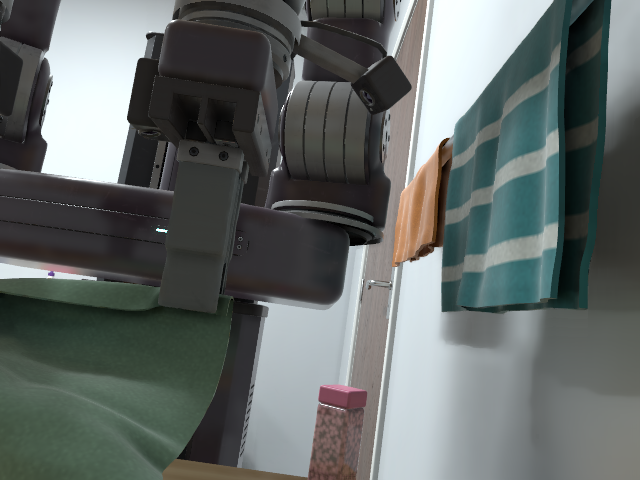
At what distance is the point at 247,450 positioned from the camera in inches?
99.13

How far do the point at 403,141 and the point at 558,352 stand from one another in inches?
47.33

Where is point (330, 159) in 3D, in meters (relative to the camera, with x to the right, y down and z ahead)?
(0.010, -0.080, 0.514)

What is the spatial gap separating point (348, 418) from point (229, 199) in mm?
179

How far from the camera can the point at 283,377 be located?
2578 mm

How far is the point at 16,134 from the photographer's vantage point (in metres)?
0.554

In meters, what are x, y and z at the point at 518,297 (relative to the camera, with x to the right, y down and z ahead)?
(0.134, 0.039, 0.349)

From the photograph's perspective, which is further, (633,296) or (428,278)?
(428,278)

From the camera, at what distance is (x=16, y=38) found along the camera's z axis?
0.556 m

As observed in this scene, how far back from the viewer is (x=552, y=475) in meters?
0.434

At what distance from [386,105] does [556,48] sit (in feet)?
0.431

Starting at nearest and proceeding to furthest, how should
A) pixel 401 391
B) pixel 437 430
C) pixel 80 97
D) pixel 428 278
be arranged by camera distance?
1. pixel 437 430
2. pixel 428 278
3. pixel 401 391
4. pixel 80 97

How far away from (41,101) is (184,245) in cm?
40.7

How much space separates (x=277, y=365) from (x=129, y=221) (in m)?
2.238

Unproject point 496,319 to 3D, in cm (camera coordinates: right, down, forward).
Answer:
(20.9, 9.4, 61.0)

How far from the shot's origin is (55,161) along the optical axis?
8.881 ft

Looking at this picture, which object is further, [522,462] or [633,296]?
[522,462]

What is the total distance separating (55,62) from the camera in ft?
9.159

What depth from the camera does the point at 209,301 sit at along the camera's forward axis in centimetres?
25.7

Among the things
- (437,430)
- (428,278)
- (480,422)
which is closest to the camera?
(480,422)

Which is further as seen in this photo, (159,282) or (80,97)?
(80,97)

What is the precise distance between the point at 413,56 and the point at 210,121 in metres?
1.533

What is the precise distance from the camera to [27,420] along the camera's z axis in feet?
0.594
